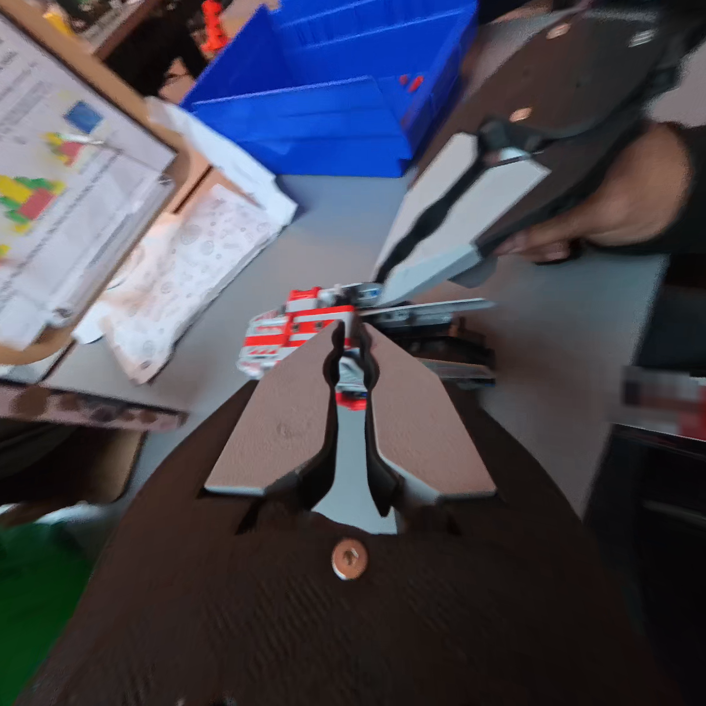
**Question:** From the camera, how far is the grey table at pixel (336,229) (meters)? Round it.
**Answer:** ~0.33 m

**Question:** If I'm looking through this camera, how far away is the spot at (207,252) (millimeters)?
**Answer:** ~366 mm

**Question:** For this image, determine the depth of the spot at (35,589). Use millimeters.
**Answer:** ~212 mm

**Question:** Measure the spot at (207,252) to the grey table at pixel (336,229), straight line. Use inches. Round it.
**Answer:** ~6 in

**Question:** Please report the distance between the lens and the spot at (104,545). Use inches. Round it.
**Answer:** ~11 in

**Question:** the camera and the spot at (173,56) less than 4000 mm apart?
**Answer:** yep

